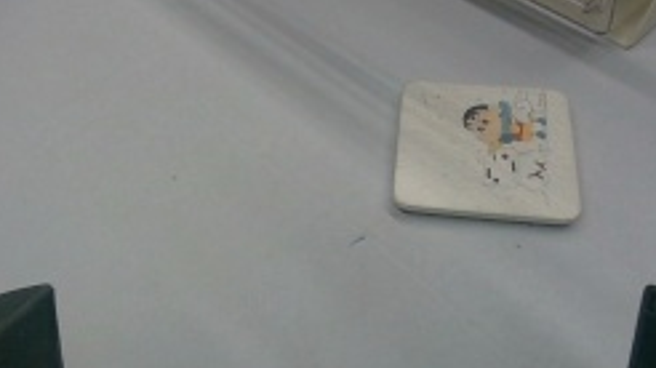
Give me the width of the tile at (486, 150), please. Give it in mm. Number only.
57

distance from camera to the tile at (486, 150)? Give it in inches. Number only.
7.6

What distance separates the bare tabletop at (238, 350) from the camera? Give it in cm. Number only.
16.7

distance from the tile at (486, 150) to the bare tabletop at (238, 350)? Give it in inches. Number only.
4.2

